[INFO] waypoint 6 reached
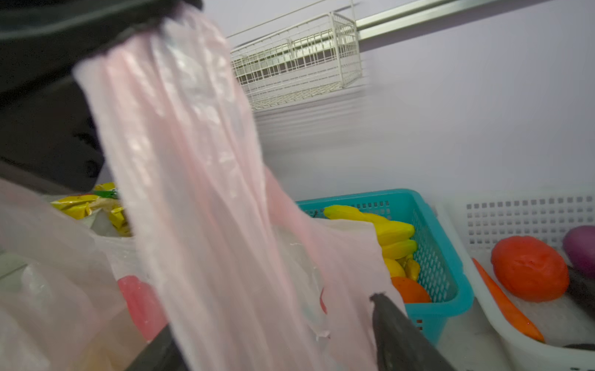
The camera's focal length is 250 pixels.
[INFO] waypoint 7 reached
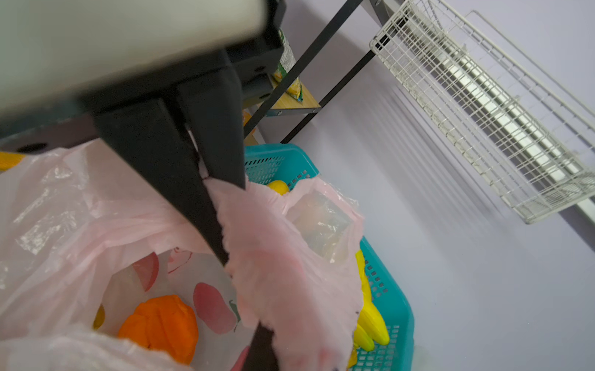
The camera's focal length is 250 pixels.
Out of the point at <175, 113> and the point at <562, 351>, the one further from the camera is the point at <562, 351>.
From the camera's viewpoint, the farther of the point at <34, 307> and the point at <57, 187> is the point at <57, 187>.
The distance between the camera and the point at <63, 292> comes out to 10.3 centimetres.
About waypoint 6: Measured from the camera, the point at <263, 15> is 45.5 centimetres away.
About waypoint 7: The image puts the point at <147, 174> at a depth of 8.3 centimetres.
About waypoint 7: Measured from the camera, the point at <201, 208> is 9.5 centimetres away.
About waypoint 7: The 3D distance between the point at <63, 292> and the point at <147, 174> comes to 6.9 centimetres.
